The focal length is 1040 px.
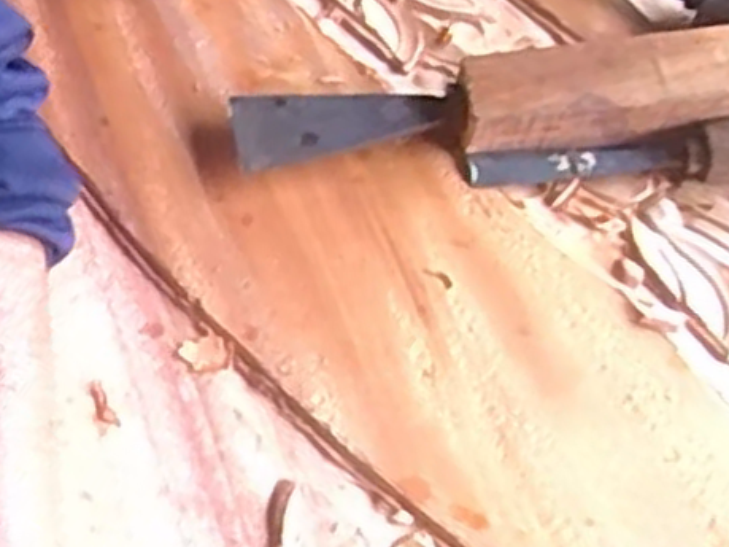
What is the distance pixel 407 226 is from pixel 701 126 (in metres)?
0.13

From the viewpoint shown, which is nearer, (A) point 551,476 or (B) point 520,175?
(A) point 551,476

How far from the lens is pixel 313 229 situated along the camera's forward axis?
1.336 feet

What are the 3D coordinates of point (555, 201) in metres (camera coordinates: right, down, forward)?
(0.078, -0.030, 0.429)

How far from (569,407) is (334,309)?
0.303 feet

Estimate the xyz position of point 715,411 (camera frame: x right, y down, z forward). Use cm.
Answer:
(12.8, 5.0, 39.2)

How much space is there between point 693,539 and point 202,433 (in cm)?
17.1

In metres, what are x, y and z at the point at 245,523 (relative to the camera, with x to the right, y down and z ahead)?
(-0.041, 0.084, 0.355)

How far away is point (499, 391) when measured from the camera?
383 mm

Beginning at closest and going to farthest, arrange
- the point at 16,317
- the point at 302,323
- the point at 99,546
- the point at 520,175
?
1. the point at 16,317
2. the point at 99,546
3. the point at 302,323
4. the point at 520,175

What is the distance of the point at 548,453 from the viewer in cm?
37.5

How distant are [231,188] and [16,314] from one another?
124 millimetres

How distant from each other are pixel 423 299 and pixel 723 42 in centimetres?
16.2

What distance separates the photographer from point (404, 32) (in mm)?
463

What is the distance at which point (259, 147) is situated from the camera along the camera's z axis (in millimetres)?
410

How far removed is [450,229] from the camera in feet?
1.35

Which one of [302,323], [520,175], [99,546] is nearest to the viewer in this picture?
[99,546]

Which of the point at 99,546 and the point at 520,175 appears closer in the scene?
the point at 99,546

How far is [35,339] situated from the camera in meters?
0.31

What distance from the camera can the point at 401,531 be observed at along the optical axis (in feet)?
1.17

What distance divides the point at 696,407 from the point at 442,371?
0.09 meters

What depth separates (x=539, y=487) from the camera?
1.209 feet

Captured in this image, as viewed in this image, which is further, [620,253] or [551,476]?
[620,253]
